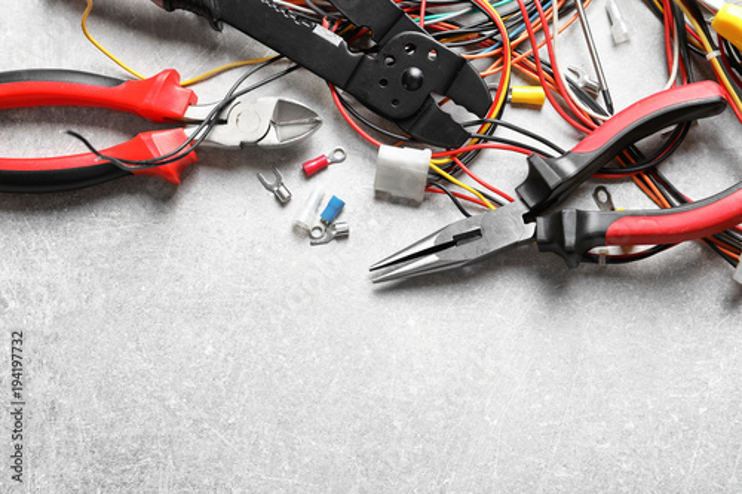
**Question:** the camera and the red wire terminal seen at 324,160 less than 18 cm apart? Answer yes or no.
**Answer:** no

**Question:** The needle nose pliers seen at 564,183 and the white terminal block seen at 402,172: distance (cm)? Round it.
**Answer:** roughly 7 cm

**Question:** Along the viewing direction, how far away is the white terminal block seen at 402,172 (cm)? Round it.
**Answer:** roughly 35 cm

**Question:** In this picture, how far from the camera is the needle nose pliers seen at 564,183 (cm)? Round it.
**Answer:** roughly 33 cm

